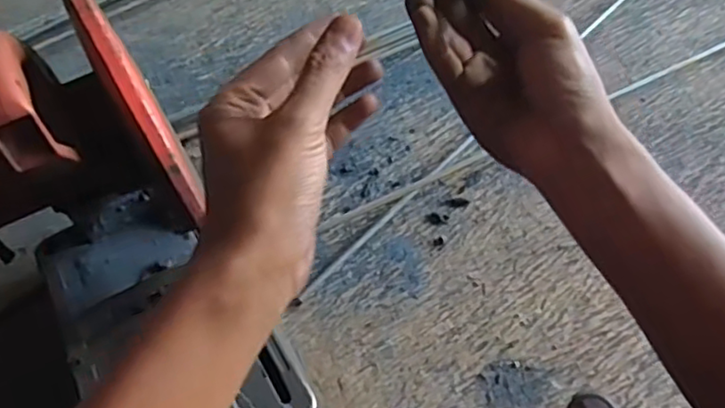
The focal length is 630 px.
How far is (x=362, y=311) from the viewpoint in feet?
3.014

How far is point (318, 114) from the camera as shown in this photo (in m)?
0.276

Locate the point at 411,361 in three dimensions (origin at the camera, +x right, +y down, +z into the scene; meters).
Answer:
(0.066, 0.213, 0.873)

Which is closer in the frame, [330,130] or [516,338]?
[330,130]

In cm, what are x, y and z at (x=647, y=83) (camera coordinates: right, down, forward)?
(51.0, -21.8, 111.1)

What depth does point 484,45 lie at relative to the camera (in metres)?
0.386

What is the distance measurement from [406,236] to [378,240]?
1.76 inches

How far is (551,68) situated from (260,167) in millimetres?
172

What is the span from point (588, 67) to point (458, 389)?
23.62 inches

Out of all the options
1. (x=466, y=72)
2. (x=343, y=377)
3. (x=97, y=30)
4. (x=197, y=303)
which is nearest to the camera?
(x=197, y=303)

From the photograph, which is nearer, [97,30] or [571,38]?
[571,38]

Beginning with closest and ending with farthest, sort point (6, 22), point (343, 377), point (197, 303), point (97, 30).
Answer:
point (197, 303)
point (97, 30)
point (343, 377)
point (6, 22)

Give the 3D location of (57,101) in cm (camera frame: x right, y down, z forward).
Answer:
(-35.0, -11.9, 71.1)

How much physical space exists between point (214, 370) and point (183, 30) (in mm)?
1176

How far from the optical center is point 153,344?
0.244 m

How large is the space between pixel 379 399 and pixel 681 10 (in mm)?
968

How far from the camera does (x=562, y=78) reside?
33.3 centimetres

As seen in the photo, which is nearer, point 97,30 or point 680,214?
point 680,214

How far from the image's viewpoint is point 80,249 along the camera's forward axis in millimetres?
922

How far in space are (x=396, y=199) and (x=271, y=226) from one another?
0.766 meters

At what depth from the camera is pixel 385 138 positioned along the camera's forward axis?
1099mm

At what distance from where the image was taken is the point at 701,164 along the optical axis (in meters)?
1.009

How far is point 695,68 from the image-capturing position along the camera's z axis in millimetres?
1126
